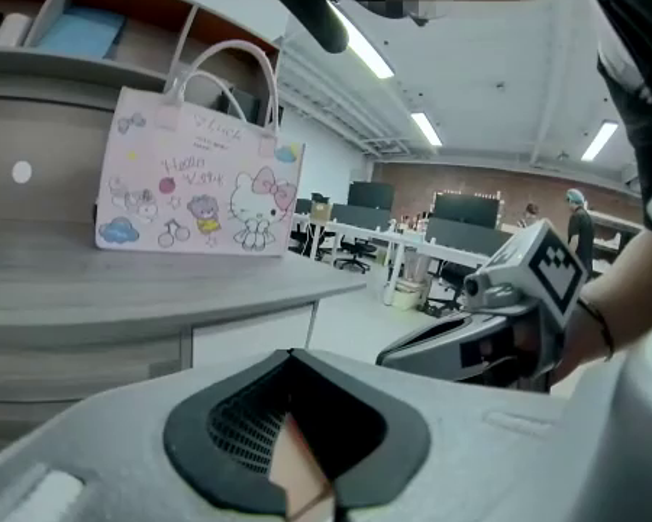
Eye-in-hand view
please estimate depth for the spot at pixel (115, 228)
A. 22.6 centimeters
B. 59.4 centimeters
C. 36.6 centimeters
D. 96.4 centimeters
A
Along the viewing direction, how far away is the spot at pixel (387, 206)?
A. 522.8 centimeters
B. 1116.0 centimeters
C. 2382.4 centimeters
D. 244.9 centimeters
D
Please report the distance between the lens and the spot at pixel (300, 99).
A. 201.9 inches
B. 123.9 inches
B
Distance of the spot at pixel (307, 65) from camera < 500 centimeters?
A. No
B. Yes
B
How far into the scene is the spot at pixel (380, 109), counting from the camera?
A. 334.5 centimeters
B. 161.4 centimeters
A
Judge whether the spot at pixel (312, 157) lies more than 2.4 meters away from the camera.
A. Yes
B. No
A
